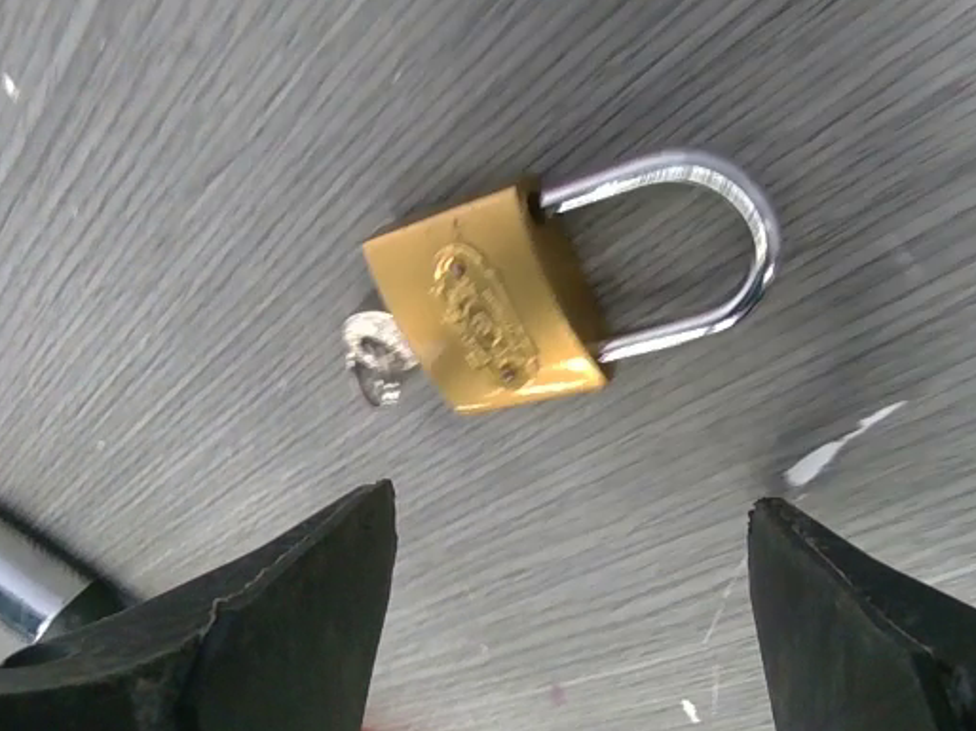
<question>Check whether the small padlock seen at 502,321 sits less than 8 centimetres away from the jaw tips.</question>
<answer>yes</answer>
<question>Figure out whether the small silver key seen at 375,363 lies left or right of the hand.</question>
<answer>left</answer>
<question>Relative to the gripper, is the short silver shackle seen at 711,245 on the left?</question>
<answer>no</answer>
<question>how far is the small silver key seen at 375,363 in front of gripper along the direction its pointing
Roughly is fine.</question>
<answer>0.03 metres</answer>
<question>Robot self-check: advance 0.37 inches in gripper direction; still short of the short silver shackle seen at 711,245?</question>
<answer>yes</answer>
